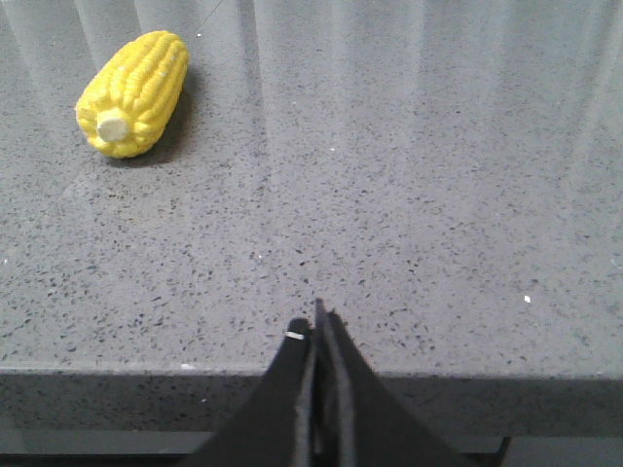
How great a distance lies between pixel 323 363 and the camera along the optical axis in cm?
9.0

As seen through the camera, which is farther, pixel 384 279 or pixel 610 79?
pixel 610 79

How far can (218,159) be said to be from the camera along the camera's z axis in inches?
11.41

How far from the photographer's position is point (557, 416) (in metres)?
0.169

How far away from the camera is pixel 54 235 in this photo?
0.232 metres

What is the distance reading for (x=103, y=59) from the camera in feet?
1.488

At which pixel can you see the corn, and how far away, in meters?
[133, 92], 0.269 meters

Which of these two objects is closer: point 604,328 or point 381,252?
point 604,328

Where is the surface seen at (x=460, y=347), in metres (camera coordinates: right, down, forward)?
(0.054, 0.045, 0.172)

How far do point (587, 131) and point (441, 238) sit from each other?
0.155m

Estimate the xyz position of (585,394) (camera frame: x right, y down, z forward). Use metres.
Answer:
(0.094, 0.058, 0.164)

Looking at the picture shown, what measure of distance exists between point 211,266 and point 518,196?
159 millimetres

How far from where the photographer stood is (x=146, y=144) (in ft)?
0.920

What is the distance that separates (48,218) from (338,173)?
6.03 inches

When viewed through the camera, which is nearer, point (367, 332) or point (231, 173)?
point (367, 332)

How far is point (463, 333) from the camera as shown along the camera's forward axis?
0.177 metres

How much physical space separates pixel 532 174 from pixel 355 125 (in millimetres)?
115

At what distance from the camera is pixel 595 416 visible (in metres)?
0.168
